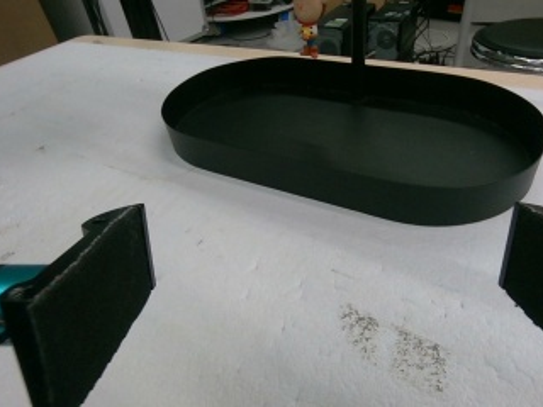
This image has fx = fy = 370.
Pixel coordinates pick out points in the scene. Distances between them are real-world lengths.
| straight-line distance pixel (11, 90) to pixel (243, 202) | 42 cm |
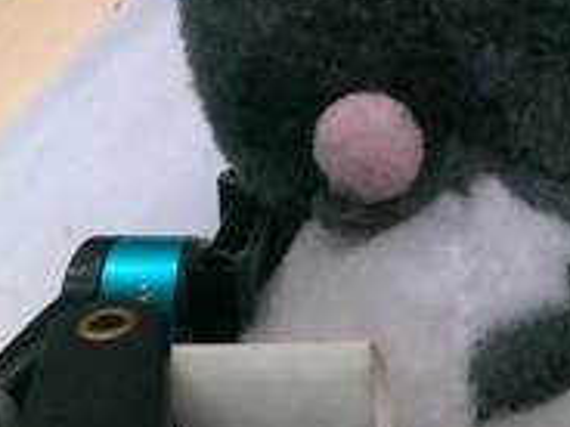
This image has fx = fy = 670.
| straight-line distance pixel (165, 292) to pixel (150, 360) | 2 cm |
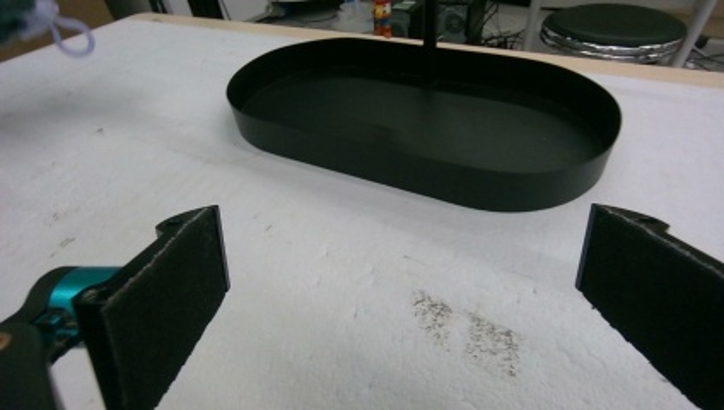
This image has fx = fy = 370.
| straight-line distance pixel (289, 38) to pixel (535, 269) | 41 cm |
